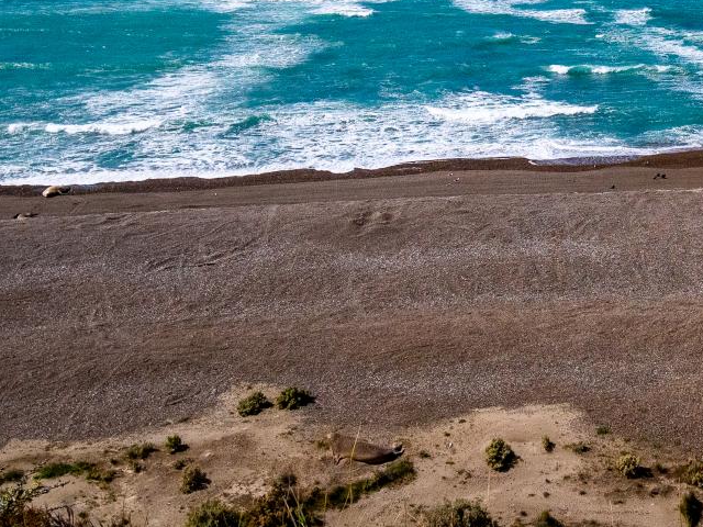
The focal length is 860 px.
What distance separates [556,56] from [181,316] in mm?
20780

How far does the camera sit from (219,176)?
1935cm

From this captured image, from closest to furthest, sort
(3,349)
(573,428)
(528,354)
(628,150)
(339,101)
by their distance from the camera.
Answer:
1. (573,428)
2. (528,354)
3. (3,349)
4. (628,150)
5. (339,101)

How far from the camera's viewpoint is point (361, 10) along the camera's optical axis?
4453cm

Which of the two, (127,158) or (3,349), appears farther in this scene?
(127,158)

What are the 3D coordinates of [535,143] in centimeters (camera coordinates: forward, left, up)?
(1998, -429, 282)

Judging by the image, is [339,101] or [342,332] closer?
[342,332]

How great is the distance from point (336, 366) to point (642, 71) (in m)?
19.4

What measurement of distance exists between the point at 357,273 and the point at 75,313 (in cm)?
360

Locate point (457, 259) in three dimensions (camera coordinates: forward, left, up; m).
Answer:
(13.21, -1.63, 0.07)

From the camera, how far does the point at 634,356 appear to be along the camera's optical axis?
9.94 metres

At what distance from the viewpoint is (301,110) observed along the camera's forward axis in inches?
963

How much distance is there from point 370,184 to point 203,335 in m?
6.62

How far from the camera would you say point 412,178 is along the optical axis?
1811cm

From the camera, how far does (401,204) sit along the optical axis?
15.4 m

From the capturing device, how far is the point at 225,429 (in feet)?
32.5

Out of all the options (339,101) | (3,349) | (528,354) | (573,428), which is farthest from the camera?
(339,101)

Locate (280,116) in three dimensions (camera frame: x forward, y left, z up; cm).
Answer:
(2381, 166, 390)

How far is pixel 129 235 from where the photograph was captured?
15.5 m

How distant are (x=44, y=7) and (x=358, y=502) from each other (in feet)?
156

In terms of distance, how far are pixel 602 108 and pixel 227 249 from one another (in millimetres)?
12191

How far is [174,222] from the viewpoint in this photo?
1575 centimetres

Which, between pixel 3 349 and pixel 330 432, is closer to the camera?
pixel 330 432
